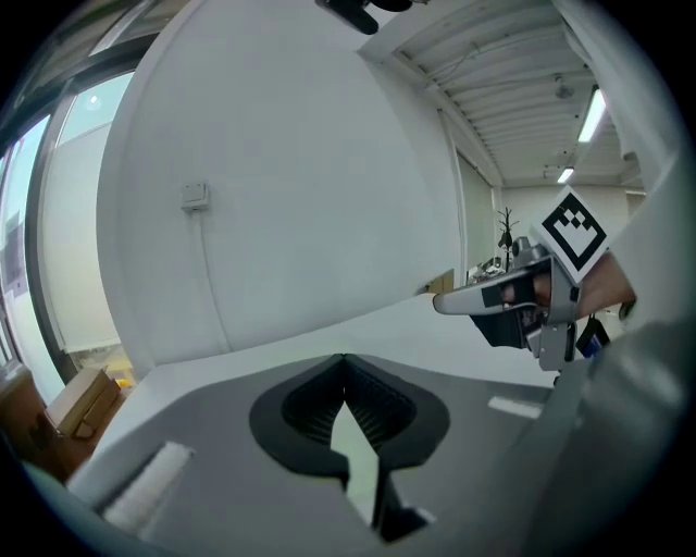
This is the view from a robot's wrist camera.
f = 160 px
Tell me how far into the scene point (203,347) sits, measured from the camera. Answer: approximately 41.2 cm
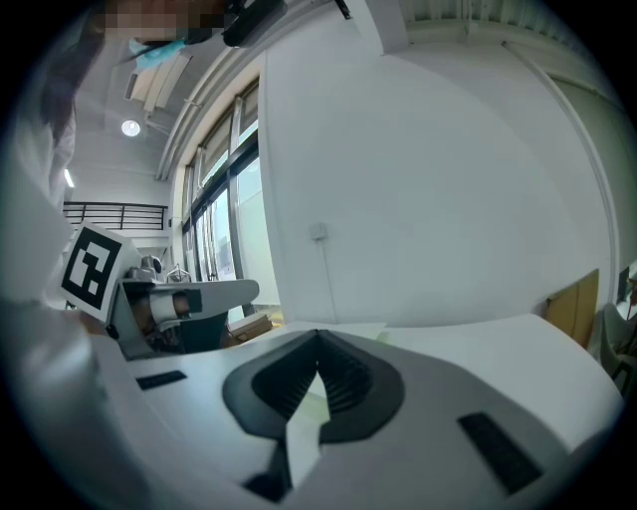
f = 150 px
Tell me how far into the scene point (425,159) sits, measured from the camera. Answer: approximately 51.6 cm
